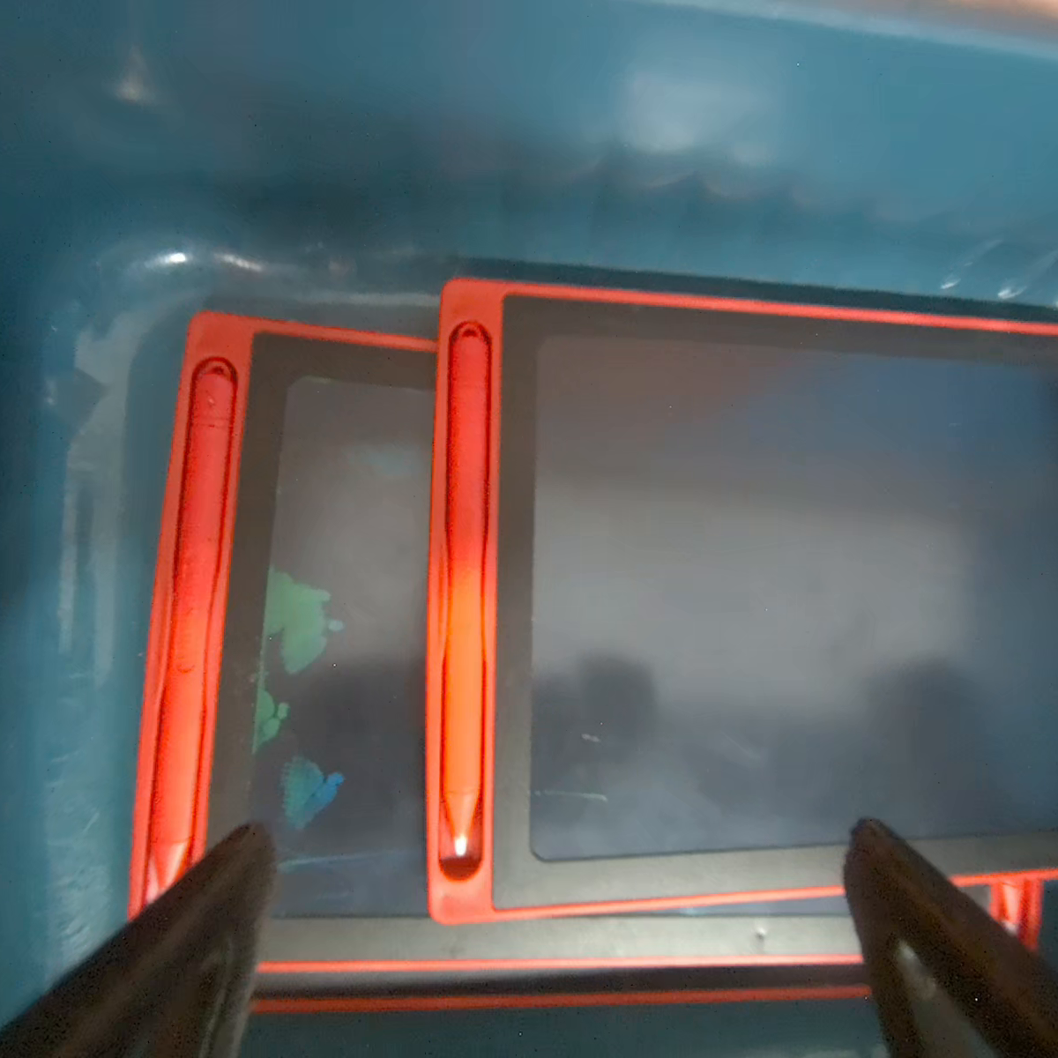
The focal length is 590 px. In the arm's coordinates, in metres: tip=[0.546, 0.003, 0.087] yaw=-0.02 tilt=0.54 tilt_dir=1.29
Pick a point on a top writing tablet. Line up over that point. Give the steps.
Top writing tablet: at (815, 586)
Where the gripper would land: (526, 738)
Offset right in the image ≈ 0.084 m
Offset up in the image ≈ 0.037 m
Image right, in the arm's axes = (cos(yaw), sin(yaw)) = (cos(-0.02), sin(-0.02)) = (1.000, -0.020)
Image up, in the arm's axes = (-sin(yaw), cos(yaw)) = (0.020, 1.000)
Move = offset right × image right + offset up × image up = 0.084 × (1.000, -0.020) + 0.037 × (0.020, 1.000) = (0.085, 0.035) m
New position = tip + move = (0.546, 0.003) + (0.085, 0.035) = (0.631, 0.038) m
Distance to move = √(0.085² + 0.035²) = 0.092 m
Lined up to begin with (within 0.02 m)? 0.092 ≥ 0.02, so no
